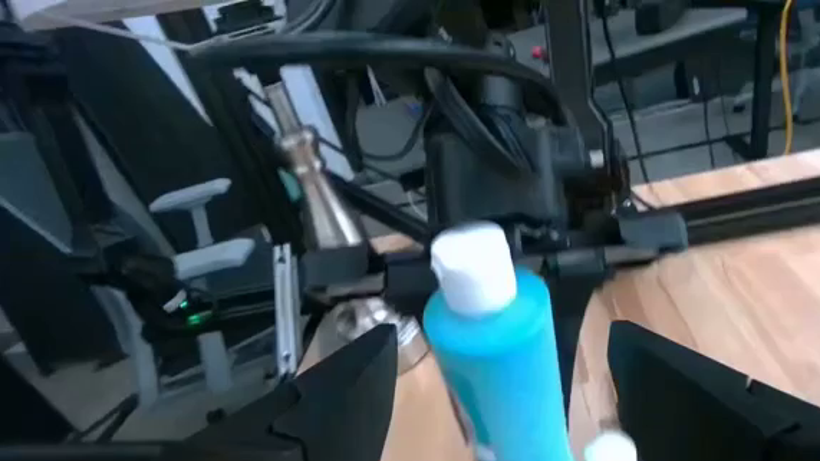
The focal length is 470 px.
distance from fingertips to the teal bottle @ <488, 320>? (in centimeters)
4.2 cm
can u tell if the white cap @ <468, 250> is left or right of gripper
Left
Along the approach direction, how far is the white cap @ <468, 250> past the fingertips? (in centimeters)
4.1 cm
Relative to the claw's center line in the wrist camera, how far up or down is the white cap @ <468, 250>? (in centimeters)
Up by 0.7 cm
